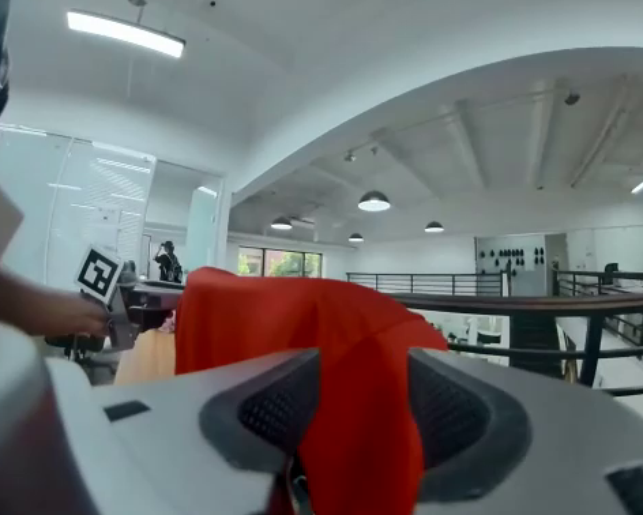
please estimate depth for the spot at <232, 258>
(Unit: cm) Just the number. 635
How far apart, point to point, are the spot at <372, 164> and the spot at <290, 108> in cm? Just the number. 301
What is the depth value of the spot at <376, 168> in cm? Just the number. 478
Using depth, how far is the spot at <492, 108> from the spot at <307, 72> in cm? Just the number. 316
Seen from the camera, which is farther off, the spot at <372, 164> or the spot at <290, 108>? spot at <372, 164>
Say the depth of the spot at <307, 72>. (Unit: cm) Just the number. 198
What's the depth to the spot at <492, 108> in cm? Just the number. 226
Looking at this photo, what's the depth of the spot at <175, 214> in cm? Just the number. 263
